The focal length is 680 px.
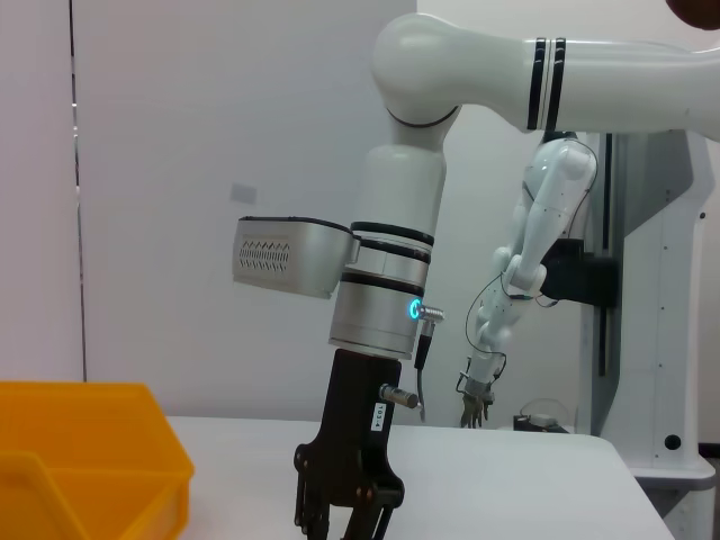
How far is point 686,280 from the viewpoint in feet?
6.15

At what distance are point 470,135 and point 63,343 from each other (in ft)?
6.62

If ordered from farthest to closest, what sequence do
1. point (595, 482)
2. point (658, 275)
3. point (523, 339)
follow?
point (523, 339) > point (658, 275) > point (595, 482)

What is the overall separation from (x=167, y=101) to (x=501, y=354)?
4.423ft

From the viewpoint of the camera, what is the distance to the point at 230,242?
0.81 m

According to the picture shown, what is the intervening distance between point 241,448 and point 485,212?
202.9cm

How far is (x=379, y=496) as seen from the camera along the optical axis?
41.3cm

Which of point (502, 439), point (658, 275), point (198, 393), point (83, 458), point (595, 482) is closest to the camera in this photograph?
point (83, 458)

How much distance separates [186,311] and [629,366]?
149.9 cm

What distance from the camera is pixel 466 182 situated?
8.483ft

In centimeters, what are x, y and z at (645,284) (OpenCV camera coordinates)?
(80.3, 3.1, 190.1)

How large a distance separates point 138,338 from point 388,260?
0.49 metres

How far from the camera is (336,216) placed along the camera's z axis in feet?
2.62

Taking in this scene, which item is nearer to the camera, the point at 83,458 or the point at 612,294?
the point at 83,458

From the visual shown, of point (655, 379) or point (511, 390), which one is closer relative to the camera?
point (655, 379)

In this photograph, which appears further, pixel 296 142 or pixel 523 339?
pixel 523 339

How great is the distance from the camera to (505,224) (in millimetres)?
2589

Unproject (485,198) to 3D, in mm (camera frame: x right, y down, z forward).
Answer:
(499, -281, 2586)

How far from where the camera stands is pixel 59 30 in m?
0.78

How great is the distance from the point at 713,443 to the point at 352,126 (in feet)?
8.62

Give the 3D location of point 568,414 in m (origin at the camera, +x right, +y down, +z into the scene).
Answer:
(0.713, 0.469, 2.279)

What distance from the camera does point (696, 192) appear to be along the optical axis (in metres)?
1.82

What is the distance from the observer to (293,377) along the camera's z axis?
81.6 cm
